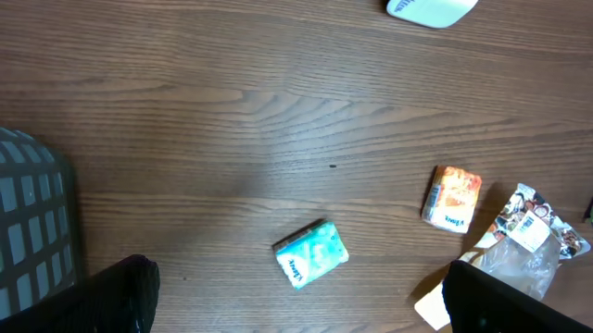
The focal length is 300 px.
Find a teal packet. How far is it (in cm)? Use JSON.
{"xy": [311, 252], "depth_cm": 34.1}
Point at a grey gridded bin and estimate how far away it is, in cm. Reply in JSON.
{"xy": [40, 246], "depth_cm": 23.2}
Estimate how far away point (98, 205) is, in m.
0.326
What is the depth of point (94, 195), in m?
0.325
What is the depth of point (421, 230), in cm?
39.7
